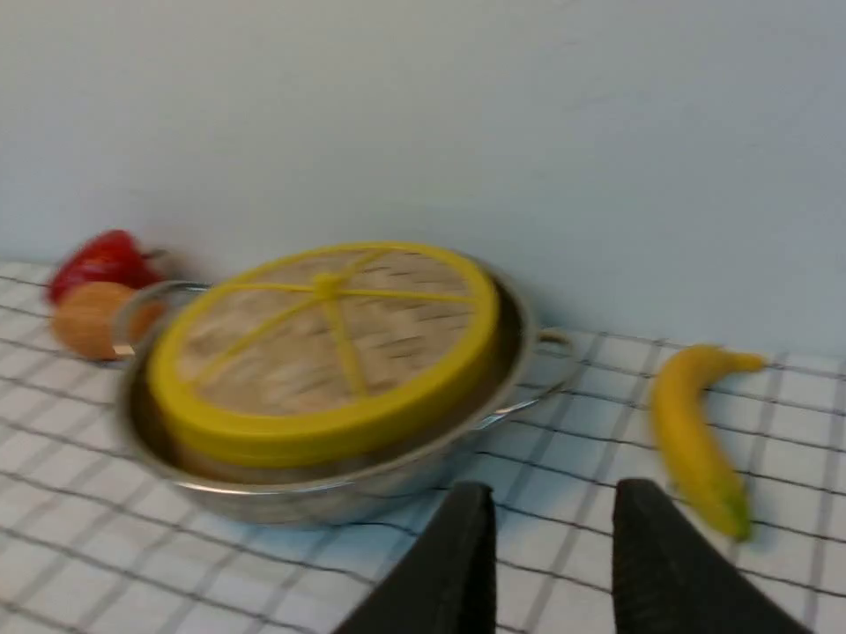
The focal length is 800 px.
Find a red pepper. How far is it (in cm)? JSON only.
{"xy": [108, 261], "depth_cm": 68.7}
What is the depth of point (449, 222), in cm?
66.3
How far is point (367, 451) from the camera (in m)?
0.467
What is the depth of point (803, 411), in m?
0.575
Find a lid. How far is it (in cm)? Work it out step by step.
Pixel: (316, 357)
Opposite edges: (162, 409), (495, 298)
Apparent size = sqrt((495 - 162)^2 + (409 - 298)^2) = 351 px
Real size ≈ 21.9 cm
Depth = focal length * real size / apparent size = 800 * 21.9 / 351 = 49.9 cm
